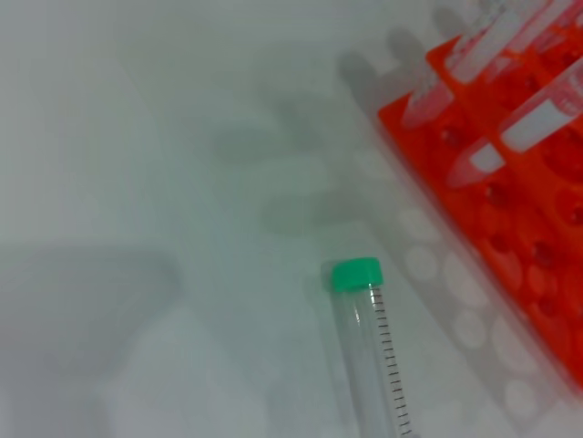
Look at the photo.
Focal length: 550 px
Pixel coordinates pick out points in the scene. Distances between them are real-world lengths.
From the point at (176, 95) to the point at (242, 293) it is 9.1 centimetres.
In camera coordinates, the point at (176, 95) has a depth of 24.1 centimetres.
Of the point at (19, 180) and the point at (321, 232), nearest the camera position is the point at (19, 180).
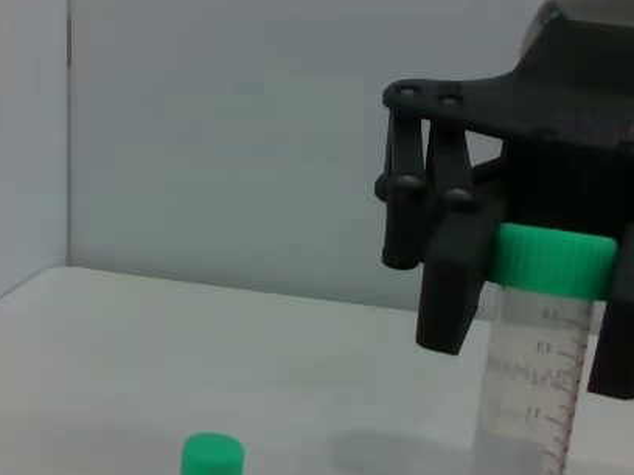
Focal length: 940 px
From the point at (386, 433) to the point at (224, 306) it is 23.3 centimetres.
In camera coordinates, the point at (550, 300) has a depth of 22.8 centimetres.
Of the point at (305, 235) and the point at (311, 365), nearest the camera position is the point at (311, 365).
